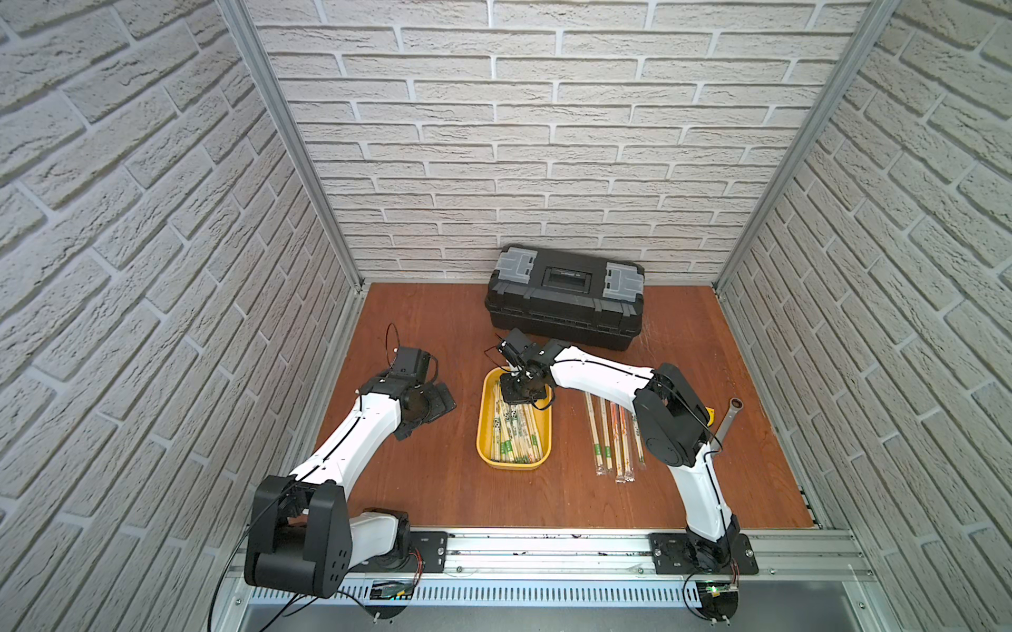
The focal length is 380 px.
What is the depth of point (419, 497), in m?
0.83
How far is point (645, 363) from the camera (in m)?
1.05
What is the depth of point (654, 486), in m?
0.84
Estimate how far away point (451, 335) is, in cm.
110.0
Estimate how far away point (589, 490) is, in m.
0.84
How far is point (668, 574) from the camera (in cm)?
73.4
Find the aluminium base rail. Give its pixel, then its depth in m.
(407, 581), 0.739 m
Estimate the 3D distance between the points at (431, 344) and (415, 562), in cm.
52.9
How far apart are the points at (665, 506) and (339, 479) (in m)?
0.68
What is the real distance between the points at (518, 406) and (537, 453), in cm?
12.0
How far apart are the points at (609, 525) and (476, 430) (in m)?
0.34
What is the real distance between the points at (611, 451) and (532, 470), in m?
0.19
